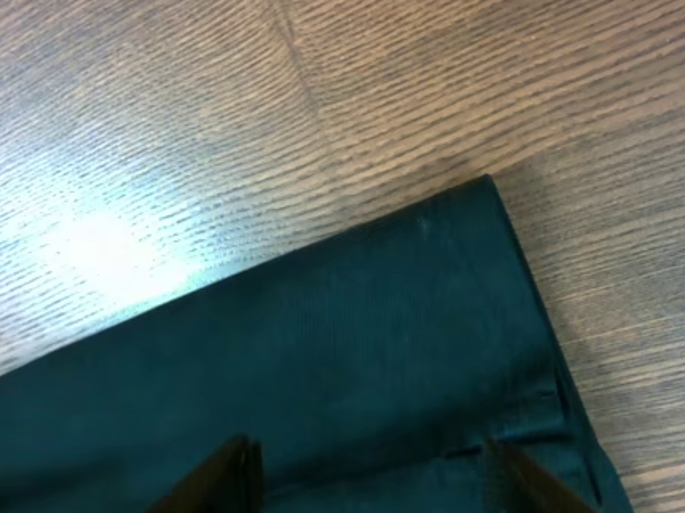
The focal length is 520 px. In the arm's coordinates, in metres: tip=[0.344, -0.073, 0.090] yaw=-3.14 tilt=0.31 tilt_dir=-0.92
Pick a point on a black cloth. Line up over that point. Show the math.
Black cloth: pixel (364, 352)
Spot straight below the gripper: (422, 319)
Error right in the picture: about -0.022 m
Error up in the picture: about -0.015 m
Picture right, in the arm's axes = (cos(yaw), sin(yaw)) = (cos(-3.14), sin(-3.14)) = (-1.000, -0.002)
Picture up, in the arm's axes = (-sin(yaw), cos(yaw)) = (0.002, -1.000)
Move = error right * picture right + error up * picture up = -0.022 * (-1.000, -0.002) + (-0.015) * (0.002, -1.000) = (0.022, 0.015) m
Target = tip + move = (0.344, -0.073) + (0.022, 0.015) = (0.366, -0.058) m
Length of the move = sqrt(0.022^2 + 0.015^2) = 0.027 m
Lined up before moving (within 0.02 m)? 0.027 >= 0.02, so no
